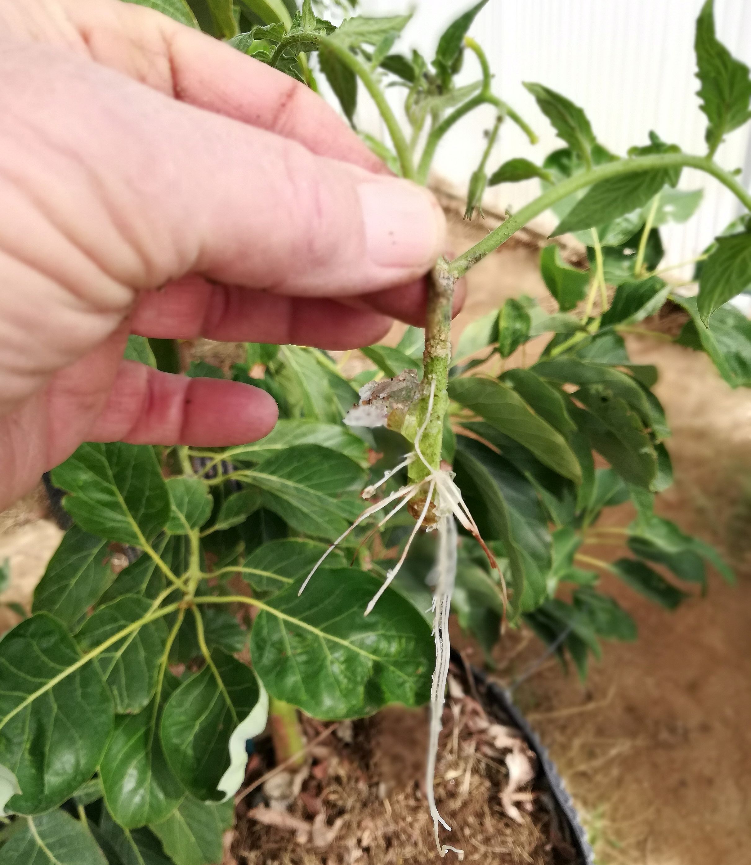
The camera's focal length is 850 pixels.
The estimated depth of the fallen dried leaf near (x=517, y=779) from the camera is 44.4cm.
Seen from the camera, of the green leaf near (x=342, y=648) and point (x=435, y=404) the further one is the green leaf near (x=342, y=648).
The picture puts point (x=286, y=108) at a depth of 28.7cm.
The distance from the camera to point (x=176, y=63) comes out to 27.3cm.
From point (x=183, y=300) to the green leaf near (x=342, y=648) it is 13.3cm.
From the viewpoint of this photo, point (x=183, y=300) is 30.0cm away.
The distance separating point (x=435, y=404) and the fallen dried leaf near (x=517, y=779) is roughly 28.2cm.
